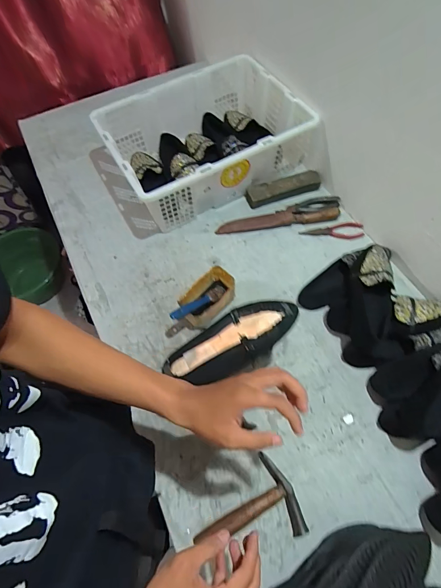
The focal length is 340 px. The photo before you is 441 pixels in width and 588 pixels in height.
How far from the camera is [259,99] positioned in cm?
93.7

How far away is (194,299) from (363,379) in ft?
1.250

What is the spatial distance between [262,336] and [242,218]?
427mm

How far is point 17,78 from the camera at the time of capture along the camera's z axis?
42.75 inches

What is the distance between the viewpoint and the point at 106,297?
773 millimetres

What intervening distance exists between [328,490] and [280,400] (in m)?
0.337

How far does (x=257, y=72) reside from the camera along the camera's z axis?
0.870 m

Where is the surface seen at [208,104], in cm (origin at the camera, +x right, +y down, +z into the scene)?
(-3.4, -55.1, 99.0)

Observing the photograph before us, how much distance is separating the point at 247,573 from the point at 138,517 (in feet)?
0.577

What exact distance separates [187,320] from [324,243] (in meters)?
0.384

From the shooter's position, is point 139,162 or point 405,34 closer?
point 405,34

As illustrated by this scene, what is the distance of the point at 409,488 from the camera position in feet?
1.920

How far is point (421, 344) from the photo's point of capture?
0.653 m

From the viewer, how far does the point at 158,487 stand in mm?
602

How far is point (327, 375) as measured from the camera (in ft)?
2.268

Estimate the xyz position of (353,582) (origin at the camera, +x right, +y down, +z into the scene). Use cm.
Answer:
(17.7, 38.4, 45.3)

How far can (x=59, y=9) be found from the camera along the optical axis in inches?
40.23

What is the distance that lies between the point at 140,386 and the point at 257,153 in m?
0.594

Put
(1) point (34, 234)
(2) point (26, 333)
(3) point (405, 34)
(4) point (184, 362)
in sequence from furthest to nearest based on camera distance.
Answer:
(1) point (34, 234) > (3) point (405, 34) > (4) point (184, 362) > (2) point (26, 333)

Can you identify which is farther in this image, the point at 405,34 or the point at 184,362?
the point at 405,34

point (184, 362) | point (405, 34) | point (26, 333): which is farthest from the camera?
point (405, 34)

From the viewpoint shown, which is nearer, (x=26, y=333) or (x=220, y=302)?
(x=26, y=333)

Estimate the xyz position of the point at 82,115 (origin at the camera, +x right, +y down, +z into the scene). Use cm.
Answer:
(-43.0, -55.5, 105.4)
